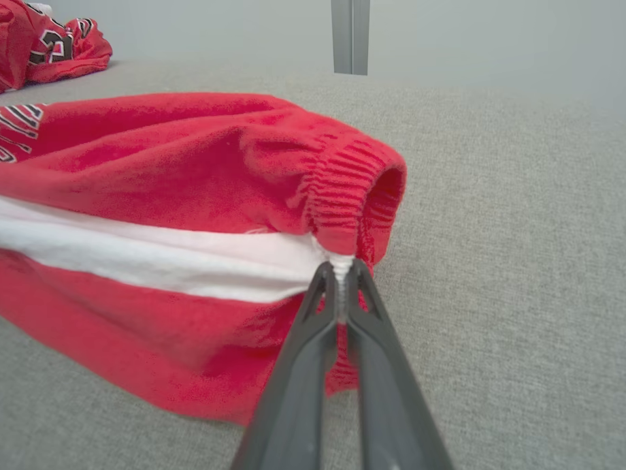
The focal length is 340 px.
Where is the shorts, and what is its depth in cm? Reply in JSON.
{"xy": [133, 157], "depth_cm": 14.1}
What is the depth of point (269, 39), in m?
0.696
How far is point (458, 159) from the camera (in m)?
0.244
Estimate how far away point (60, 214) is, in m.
0.154
